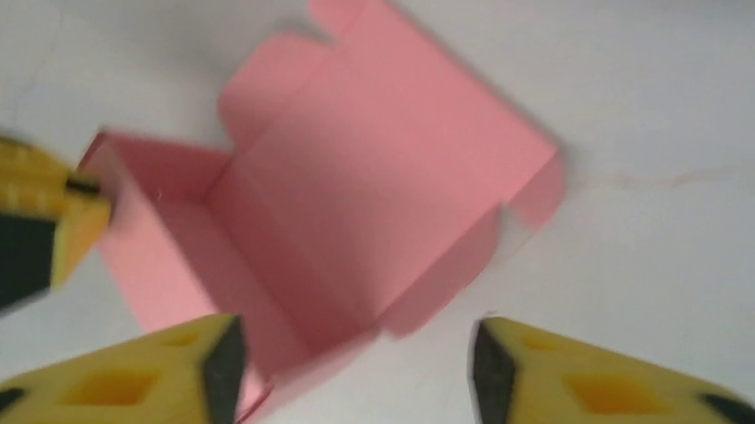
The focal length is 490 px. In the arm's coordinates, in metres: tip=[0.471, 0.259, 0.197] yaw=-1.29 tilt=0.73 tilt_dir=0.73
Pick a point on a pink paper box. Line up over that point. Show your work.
Pink paper box: at (348, 218)
Spot straight below the gripper: (481, 282)
Gap right in the image ≈ -0.077 m
Gap up in the image ≈ 0.036 m
Image right, in the arm's axes = (cos(yaw), sin(yaw)) = (cos(-1.29), sin(-1.29)) = (0.277, -0.961)
Image up, in the arm's axes = (-sin(yaw), cos(yaw)) = (0.961, 0.277)
Move = gap right * image right + gap up * image up = -0.077 * (0.277, -0.961) + 0.036 * (0.961, 0.277) = (0.013, 0.084) m
New position = tip + move = (0.471, 0.259) + (0.013, 0.084) = (0.484, 0.343) m
Length of the move = sqrt(0.013^2 + 0.084^2) = 0.085 m
Already lined up (within 0.02 m)? 0.085 >= 0.02, so no
